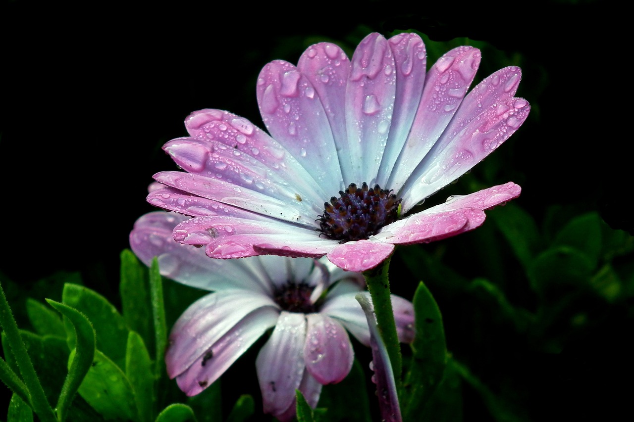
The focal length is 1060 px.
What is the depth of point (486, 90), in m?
0.156
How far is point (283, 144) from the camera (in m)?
0.174
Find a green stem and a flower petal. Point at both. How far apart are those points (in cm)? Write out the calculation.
Green stem: pixel (385, 314), depth ~ 15.5 cm
Flower petal: pixel (239, 196), depth ~ 16.0 cm
Difference in the image plane ~ 2.8 cm
Depth difference = 16.0 - 15.5 = 0.5 cm
Total distance = sqrt(difference in the image plane**2 + depth difference**2) = sqrt(2.8**2 + 0.5**2) = 2.8 cm
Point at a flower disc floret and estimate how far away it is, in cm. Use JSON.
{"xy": [358, 212], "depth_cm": 17.2}
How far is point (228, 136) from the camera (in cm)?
16.8
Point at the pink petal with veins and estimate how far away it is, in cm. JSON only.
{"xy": [226, 351], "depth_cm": 17.1}
